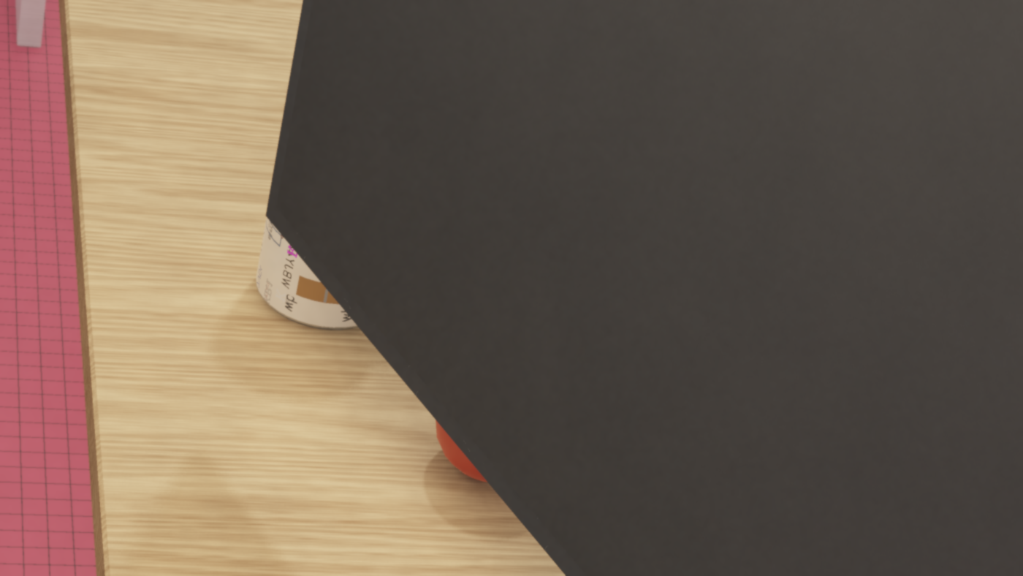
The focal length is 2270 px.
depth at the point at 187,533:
106.4 cm
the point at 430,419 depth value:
117.6 cm
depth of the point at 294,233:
109.2 cm
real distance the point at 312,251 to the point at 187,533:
14.6 cm
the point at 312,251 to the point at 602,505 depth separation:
17.4 cm
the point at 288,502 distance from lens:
109.8 cm
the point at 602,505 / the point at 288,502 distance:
24.1 cm
